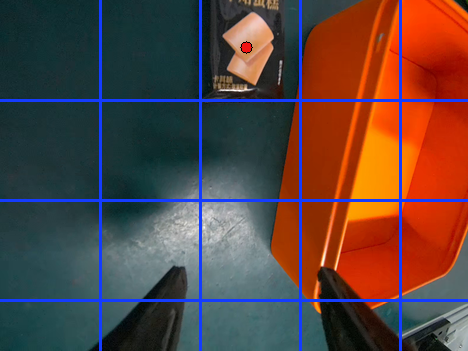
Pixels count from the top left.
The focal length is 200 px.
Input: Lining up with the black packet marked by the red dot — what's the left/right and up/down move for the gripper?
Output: 4 mm left; 94 mm up
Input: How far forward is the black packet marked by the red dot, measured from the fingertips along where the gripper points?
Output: 59 mm
